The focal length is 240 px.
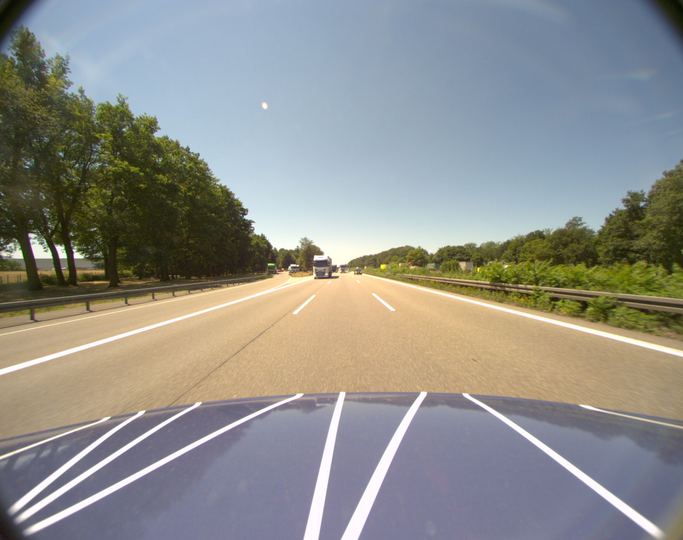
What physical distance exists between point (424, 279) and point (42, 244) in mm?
47228

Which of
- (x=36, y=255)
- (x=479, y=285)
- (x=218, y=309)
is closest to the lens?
(x=218, y=309)

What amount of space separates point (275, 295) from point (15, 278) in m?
34.6

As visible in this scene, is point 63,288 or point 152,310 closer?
point 152,310

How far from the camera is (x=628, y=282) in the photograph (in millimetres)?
6395

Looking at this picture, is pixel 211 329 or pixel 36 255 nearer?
pixel 211 329

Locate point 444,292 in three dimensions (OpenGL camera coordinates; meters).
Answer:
(6.33, -1.22, -14.89)

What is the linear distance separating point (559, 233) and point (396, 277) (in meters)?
68.9

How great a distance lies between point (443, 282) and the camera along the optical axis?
654 inches

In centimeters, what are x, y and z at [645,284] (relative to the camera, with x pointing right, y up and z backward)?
(759, -28, -601)

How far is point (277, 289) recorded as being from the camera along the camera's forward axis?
835 inches

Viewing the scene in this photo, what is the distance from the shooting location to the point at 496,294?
11.7 meters

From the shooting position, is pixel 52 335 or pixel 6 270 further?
pixel 6 270

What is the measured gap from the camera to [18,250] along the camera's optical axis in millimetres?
27459

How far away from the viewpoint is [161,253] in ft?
92.5

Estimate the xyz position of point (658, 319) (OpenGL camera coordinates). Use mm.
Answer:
(7375, -1102, -5595)

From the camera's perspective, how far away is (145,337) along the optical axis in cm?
643

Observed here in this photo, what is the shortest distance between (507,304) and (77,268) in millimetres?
45572

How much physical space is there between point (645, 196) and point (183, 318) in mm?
73764

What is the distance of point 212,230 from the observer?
1511 inches

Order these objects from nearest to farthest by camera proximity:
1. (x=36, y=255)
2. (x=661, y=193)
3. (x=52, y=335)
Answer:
(x=52, y=335), (x=36, y=255), (x=661, y=193)

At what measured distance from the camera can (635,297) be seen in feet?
19.4

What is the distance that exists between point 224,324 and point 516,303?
1043 centimetres
